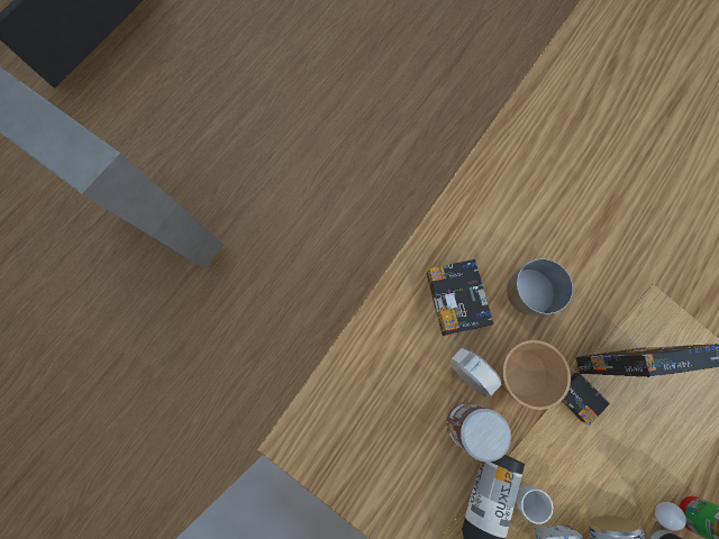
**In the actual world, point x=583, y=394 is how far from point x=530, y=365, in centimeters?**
9

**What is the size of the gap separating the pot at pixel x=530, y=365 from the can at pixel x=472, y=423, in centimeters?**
4

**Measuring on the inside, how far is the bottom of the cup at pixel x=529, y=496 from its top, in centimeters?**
5

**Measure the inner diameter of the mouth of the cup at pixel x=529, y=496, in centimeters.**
5

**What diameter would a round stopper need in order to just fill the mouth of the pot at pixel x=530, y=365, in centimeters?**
10

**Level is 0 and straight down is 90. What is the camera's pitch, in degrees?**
77

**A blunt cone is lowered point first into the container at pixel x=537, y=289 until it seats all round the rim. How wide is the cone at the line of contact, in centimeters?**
9

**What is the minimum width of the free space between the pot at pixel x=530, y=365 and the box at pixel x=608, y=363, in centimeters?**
4

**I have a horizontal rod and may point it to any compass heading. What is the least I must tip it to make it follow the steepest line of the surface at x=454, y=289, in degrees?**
0

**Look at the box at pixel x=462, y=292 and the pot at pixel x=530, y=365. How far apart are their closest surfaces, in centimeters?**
5

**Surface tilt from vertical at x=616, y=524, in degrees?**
0

